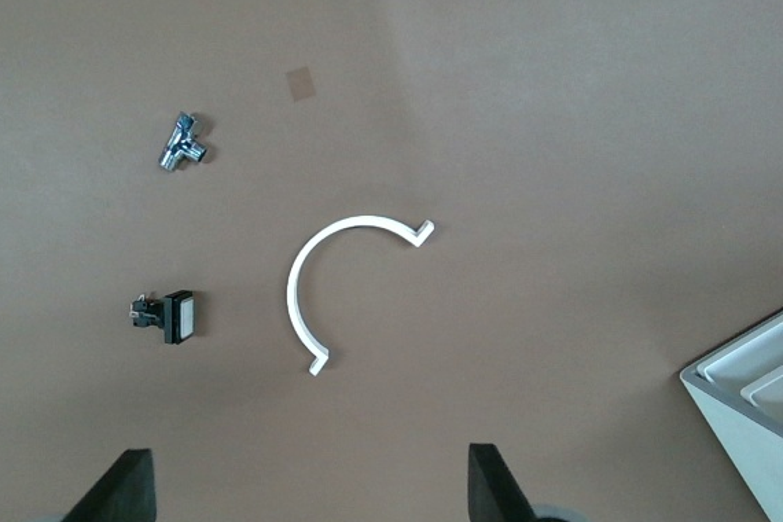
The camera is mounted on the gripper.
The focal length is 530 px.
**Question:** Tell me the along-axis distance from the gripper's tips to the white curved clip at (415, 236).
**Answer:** 370 mm

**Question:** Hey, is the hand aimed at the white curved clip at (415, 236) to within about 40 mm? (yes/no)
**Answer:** no

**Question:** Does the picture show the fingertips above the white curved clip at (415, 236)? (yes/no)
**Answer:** no

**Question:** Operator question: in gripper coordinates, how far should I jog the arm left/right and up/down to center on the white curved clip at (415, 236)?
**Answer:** right: 77 mm / up: 49 mm

